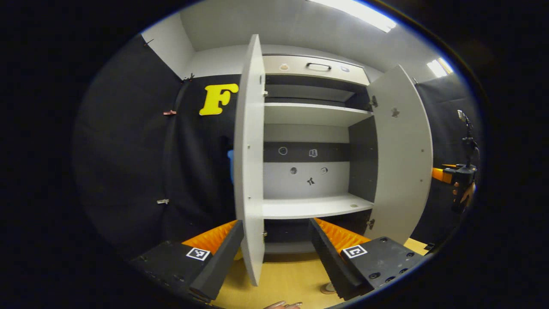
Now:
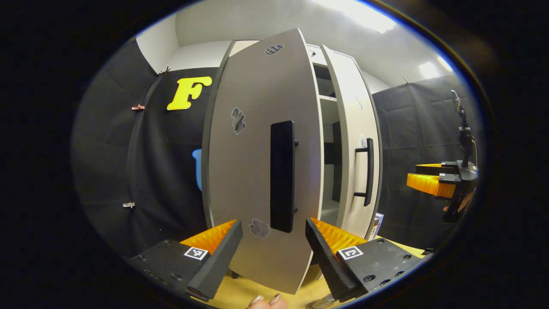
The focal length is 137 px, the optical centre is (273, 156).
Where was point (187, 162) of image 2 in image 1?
[221, 161]
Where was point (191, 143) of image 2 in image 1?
[225, 145]
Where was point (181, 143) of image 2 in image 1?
[215, 145]
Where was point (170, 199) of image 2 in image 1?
[204, 195]
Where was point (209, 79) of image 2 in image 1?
[235, 86]
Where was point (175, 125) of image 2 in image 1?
[209, 129]
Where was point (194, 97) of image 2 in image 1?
[224, 103]
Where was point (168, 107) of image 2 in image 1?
[200, 112]
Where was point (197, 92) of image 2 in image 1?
[226, 98]
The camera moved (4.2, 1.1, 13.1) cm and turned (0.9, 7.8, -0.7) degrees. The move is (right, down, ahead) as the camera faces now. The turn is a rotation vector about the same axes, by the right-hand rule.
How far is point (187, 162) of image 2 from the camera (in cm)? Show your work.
Match in image 1: (221, 161)
Lens distortion: too large to triangulate
Estimated depth ≈ 68.4 cm
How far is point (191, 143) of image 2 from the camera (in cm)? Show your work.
Match in image 1: (225, 145)
Lens distortion: too large to triangulate
Estimated depth ≈ 69.6 cm
